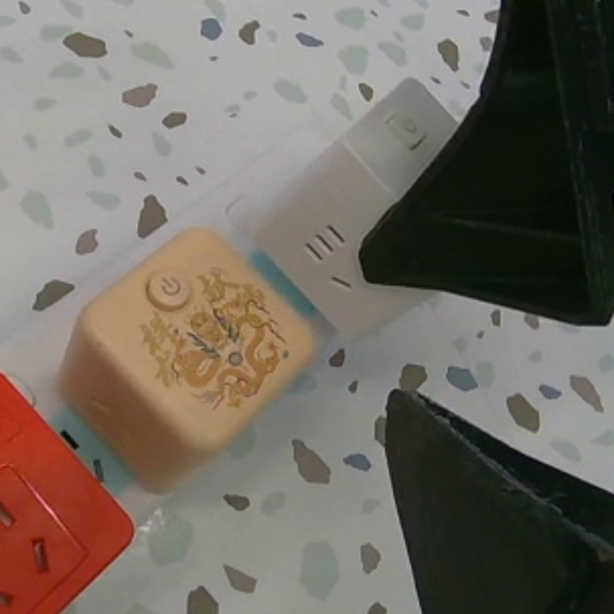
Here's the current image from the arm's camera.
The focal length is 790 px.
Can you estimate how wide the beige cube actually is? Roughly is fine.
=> 72 mm
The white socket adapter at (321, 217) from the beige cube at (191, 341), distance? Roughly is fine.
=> It's about 65 mm.
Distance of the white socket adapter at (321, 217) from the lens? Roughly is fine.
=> Close to 259 mm.
